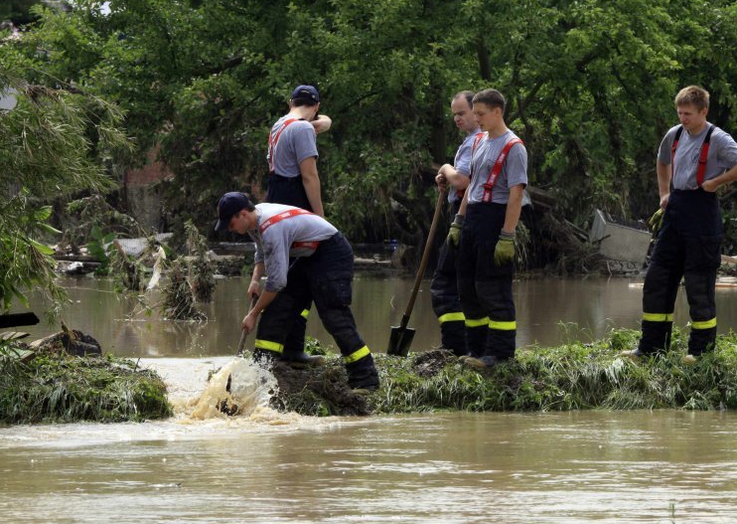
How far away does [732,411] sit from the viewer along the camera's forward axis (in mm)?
17332

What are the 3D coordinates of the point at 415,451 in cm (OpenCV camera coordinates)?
(25, 101, 1356)

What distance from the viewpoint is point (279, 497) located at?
11010 millimetres

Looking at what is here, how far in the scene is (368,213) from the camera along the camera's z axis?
46936 mm

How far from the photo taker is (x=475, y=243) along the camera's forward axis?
720 inches

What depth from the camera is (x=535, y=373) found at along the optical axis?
18.0 metres

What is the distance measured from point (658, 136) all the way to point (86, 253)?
1169 centimetres

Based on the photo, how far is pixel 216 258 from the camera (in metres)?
50.8

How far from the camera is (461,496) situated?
1100 cm

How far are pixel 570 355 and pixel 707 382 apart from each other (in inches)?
49.1

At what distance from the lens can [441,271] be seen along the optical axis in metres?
19.5

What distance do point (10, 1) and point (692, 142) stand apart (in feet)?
177

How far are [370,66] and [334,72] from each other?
0.83 m

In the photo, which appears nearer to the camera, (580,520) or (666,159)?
(580,520)

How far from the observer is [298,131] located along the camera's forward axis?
18.5 meters

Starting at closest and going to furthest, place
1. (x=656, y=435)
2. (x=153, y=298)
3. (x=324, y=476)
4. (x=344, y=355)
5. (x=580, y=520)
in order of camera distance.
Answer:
1. (x=580, y=520)
2. (x=324, y=476)
3. (x=656, y=435)
4. (x=344, y=355)
5. (x=153, y=298)

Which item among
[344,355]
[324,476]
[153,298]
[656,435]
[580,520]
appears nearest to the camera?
[580,520]

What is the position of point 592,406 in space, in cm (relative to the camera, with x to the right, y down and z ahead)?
(155, 99, 1761)

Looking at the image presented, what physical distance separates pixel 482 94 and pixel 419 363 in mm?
2073

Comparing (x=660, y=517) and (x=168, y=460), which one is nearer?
(x=660, y=517)

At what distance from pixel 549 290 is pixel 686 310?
347 inches

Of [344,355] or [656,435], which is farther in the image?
[344,355]

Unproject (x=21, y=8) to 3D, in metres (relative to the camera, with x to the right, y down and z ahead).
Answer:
(-9.71, -7.08, 71.29)
